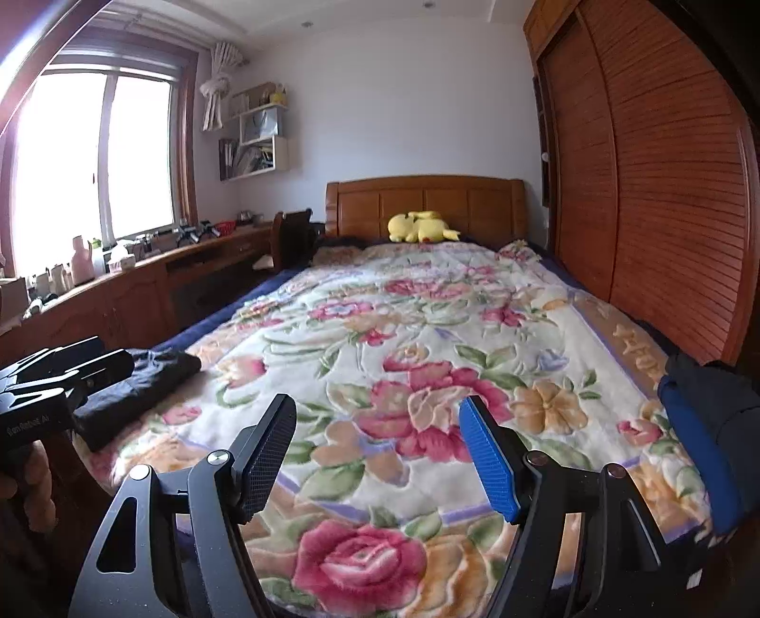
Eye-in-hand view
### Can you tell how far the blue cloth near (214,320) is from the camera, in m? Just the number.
0.869

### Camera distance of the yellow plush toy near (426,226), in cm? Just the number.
165.6

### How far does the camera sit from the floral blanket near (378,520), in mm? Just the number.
273

